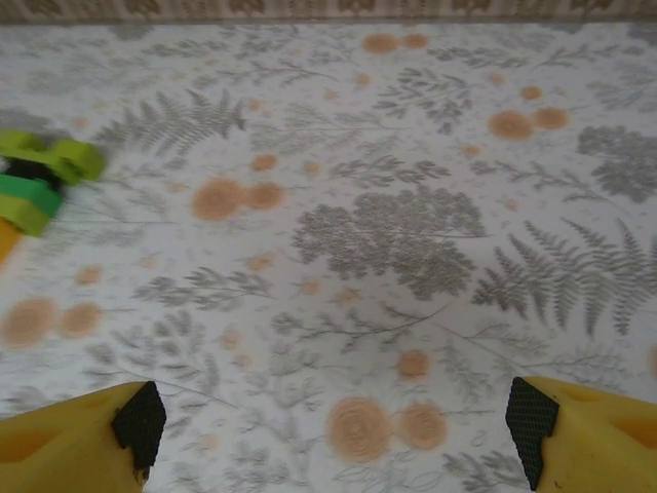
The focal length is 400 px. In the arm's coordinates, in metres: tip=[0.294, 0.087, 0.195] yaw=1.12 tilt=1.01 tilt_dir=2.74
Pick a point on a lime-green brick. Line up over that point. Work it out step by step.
Lime-green brick: at (22, 213)
Where the gripper would land: (356, 461)
Gap right in the image: about -0.264 m
Gap up in the image: about 0.181 m
Image right, in the arm's axes = (cos(yaw), sin(yaw)) = (cos(1.12), sin(1.12)) = (0.436, 0.900)
Image up, in the arm's axes = (-sin(yaw), cos(yaw)) = (-0.900, 0.436)
Move = gap right * image right + gap up * image up = -0.264 * (0.436, 0.900) + 0.181 * (-0.900, 0.436) = (-0.278, -0.159) m
Target = tip + move = (0.294, 0.087) + (-0.278, -0.159) = (0.016, -0.072) m
Distance to move = sqrt((-0.278)^2 + (-0.159)^2) = 0.320 m
Lined up before moving (within 0.02 m)? 0.320 >= 0.02, so no
